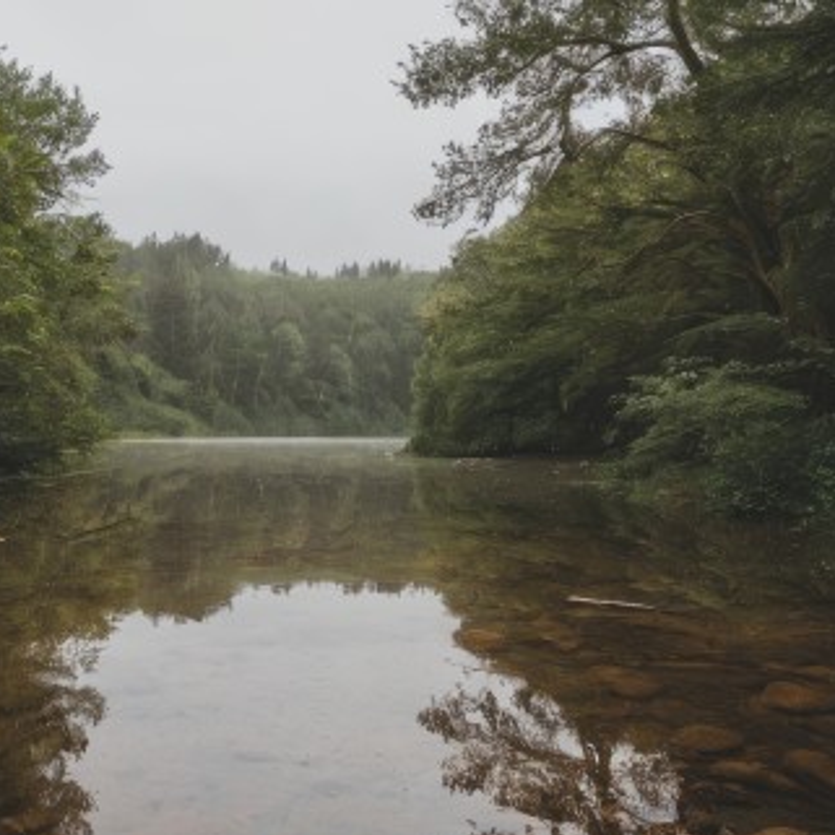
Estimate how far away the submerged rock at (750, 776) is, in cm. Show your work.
Endpoints: (709, 769), (802, 789)
Actual size ≈ 35.9 cm
Apparent size = √((802 - 709)² + (789 - 769)²) = 95 px
Focal length ≈ 850 px
Distance = focal length · actual size / apparent size = 850 · 35.9 / 95 = 321.2 cm
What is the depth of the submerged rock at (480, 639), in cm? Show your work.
Endpoints: (454, 638), (506, 641)
Actual size ≈ 33.0 cm
Apparent size = √((506 - 454)² + (641 - 638)²) = 52 px
Distance = focal length · actual size / apparent size = 850 · 33.0 / 52 = 539.4 cm
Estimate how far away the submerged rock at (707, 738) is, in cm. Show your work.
Endpoints: (672, 740), (743, 740)
Actual size ≈ 29.5 cm
Apparent size = 743 - 672 = 71 px
Distance = focal length · actual size / apparent size = 850 · 29.5 / 71 = 353.2 cm
